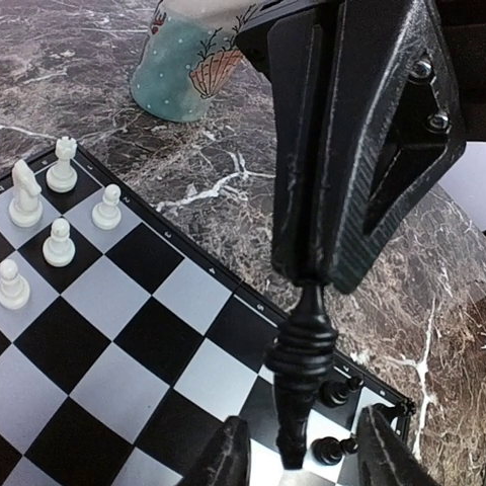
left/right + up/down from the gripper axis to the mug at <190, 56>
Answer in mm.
Left: 79 mm; up: 122 mm
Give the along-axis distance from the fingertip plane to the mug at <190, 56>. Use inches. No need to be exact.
~8 in
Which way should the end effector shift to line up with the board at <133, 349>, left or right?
Left
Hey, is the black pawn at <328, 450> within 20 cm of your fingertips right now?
Yep
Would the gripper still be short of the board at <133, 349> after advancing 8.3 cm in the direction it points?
Nope
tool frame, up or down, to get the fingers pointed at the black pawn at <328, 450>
Down
